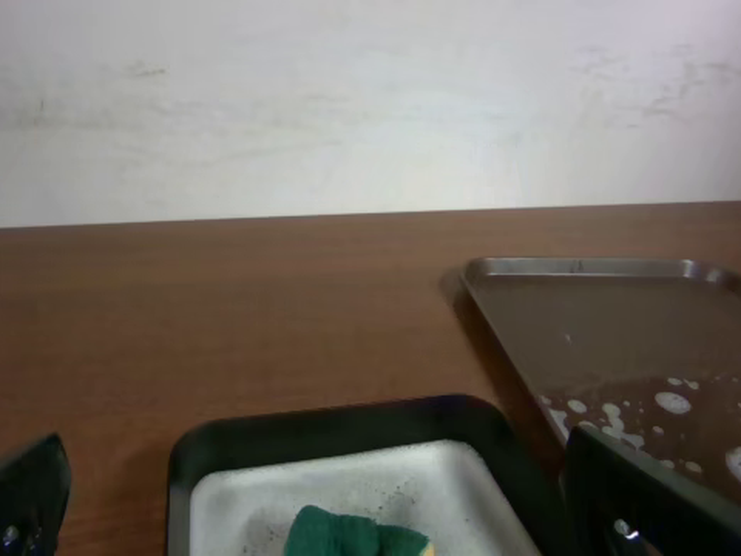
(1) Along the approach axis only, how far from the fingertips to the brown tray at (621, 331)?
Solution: 12.0 in
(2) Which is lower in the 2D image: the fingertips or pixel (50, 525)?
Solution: pixel (50, 525)
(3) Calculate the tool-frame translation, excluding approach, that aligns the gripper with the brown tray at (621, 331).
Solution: right: 10.4 in and down: 6.4 in
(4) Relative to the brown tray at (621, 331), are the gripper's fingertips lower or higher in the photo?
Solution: lower
